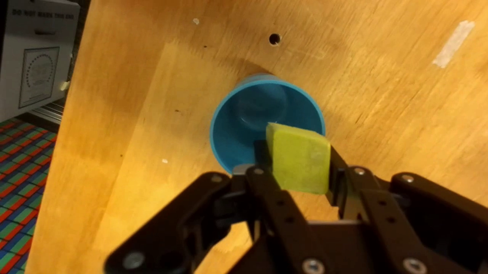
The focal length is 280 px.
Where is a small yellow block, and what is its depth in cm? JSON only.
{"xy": [299, 147], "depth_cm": 14.6}
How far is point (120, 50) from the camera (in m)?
0.247
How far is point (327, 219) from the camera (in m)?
0.312
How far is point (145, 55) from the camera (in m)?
0.249
